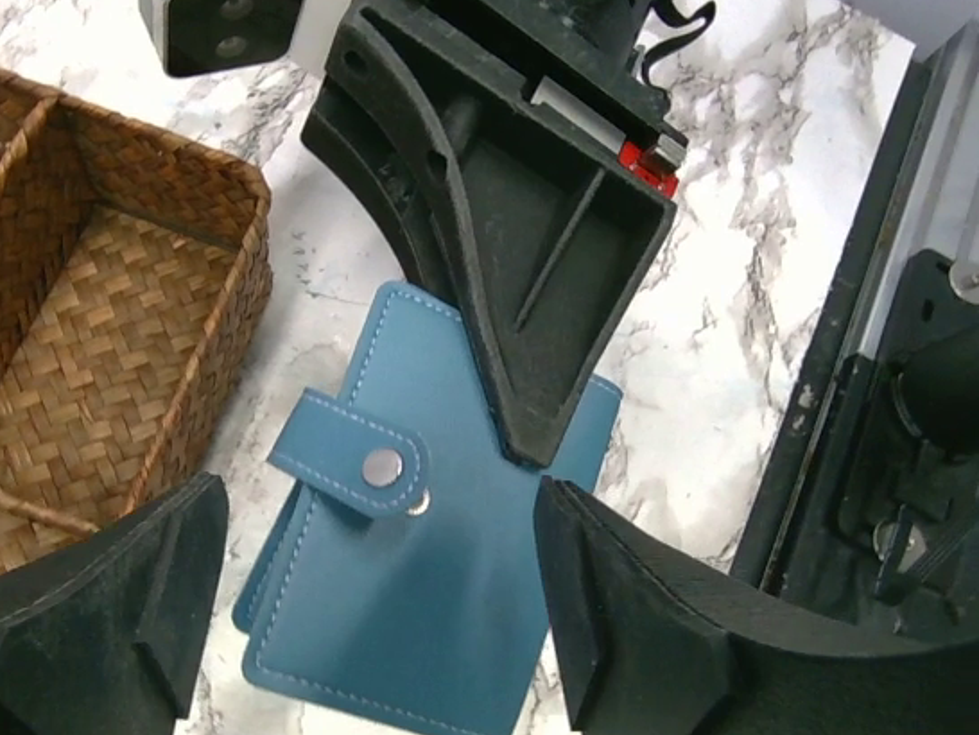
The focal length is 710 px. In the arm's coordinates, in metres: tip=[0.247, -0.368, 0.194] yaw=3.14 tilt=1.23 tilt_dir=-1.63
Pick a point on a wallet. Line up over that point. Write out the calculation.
Wallet: pixel (391, 605)
Where the gripper would land: (371, 512)
Gap right in the picture ≈ 0.007 m
Gap up in the picture ≈ -0.020 m
Picture right, in the arm's axes = (cos(yaw), sin(yaw)) = (cos(3.14), sin(3.14)) = (-1.000, 0.002)
Picture up, in the arm's axes = (-sin(yaw), cos(yaw)) = (-0.002, -1.000)
Move = gap right × picture right + gap up × picture up = 0.007 × (-1.000, 0.002) + (-0.020) × (-0.002, -1.000) = (-0.007, 0.020) m
Goal = tip + move = (0.247, -0.368) + (-0.007, 0.020) = (0.240, -0.348) m
Distance to move = √((-0.007)² + 0.020²) = 0.021 m
Lined up before moving (within 0.02 m)? 0.021 ≥ 0.02, so no
